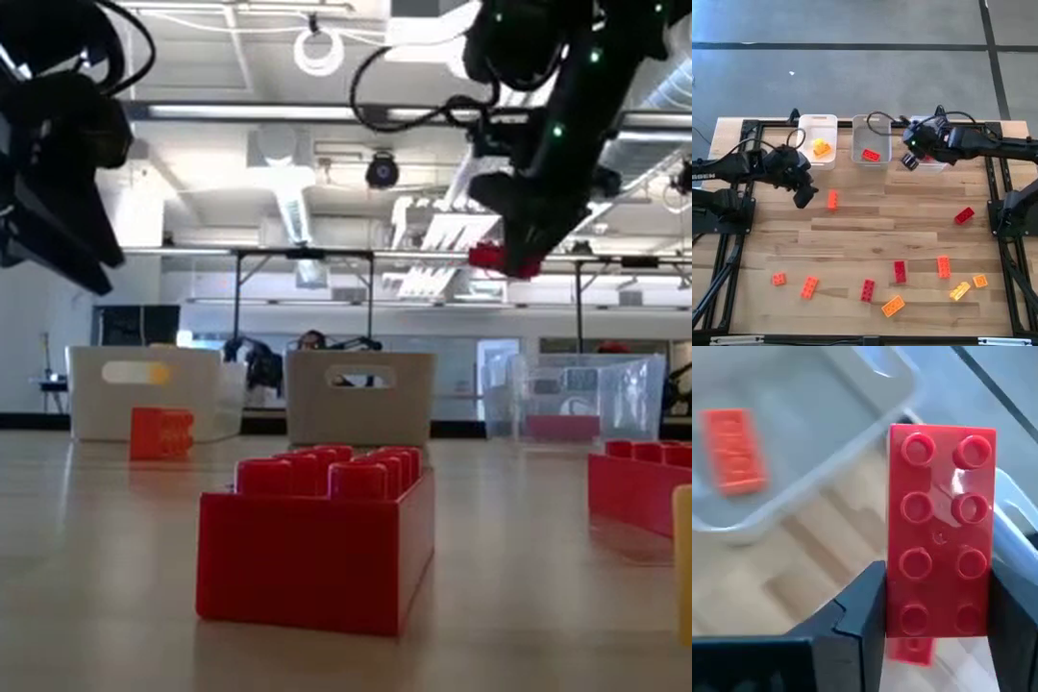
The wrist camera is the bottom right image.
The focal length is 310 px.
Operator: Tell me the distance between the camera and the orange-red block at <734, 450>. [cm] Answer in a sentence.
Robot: In this image, the depth of the orange-red block at <734, 450> is roughly 23.8 cm.
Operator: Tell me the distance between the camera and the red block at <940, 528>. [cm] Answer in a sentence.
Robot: In this image, the depth of the red block at <940, 528> is roughly 9.0 cm.
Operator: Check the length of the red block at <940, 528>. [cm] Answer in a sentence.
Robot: In real life, the red block at <940, 528> is about 6.1 cm long.
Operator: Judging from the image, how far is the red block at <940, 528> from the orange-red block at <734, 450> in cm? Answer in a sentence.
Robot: Between the red block at <940, 528> and the orange-red block at <734, 450>, the distance is 21.1 cm.
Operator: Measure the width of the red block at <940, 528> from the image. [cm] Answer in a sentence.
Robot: The real width of the red block at <940, 528> is roughly 3.0 cm.
